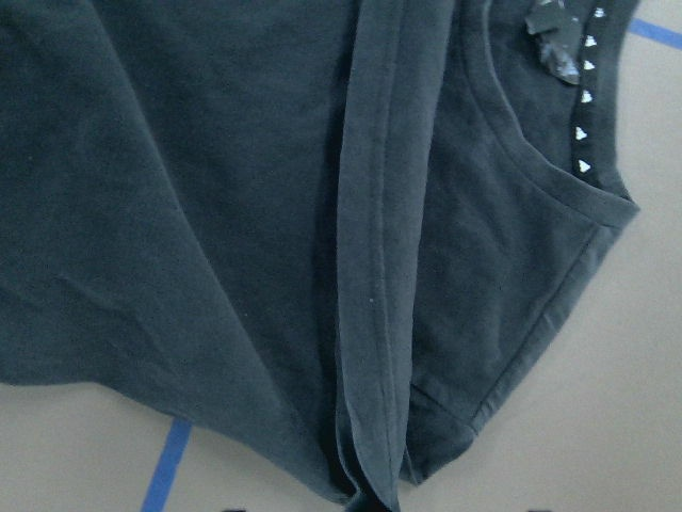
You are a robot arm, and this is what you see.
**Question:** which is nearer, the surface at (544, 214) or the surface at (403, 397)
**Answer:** the surface at (403, 397)

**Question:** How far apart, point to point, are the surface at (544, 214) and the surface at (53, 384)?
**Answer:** 25.4 centimeters

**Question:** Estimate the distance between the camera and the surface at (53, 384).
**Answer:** 22.4 centimeters

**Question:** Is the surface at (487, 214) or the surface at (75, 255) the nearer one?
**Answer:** the surface at (75, 255)

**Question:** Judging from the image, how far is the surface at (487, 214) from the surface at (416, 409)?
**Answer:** 10.6 centimeters

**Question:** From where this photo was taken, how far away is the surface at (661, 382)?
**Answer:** 25.8 centimeters

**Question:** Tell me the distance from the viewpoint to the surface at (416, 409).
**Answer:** 24.0 centimeters

